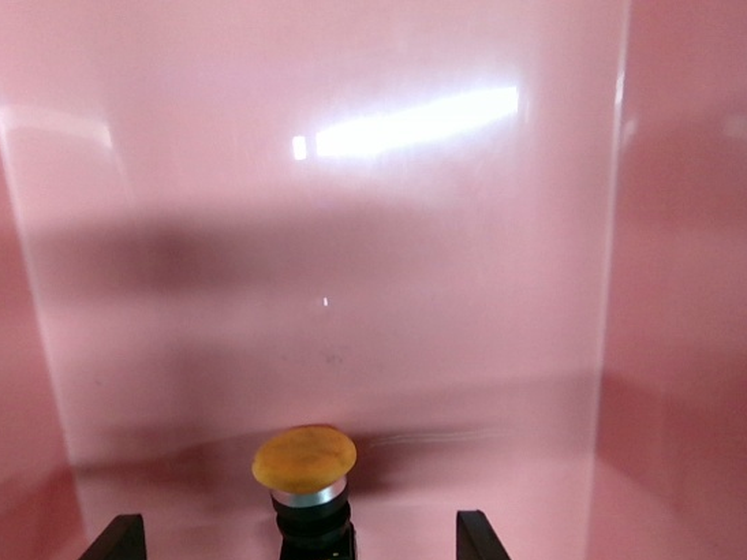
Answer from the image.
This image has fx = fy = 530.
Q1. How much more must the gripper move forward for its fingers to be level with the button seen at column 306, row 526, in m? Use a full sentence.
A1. Moving straight along its axis, the tool tip reaches the level of the button seen at column 306, row 526 after 0.027 m.

